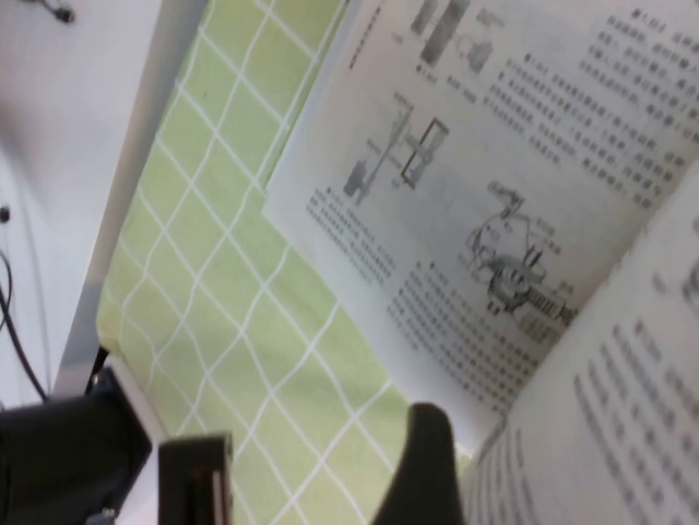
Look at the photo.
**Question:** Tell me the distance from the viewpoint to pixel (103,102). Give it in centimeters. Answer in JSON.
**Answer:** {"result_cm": 54.3}

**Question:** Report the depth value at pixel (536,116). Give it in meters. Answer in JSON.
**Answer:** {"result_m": 0.245}

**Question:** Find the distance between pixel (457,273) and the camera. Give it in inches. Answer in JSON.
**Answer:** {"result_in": 10.6}

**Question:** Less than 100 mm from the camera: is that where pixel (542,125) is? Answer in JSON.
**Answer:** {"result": false}

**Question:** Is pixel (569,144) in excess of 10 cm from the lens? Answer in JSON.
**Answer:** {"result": true}

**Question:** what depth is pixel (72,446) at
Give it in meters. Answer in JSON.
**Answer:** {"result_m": 0.452}

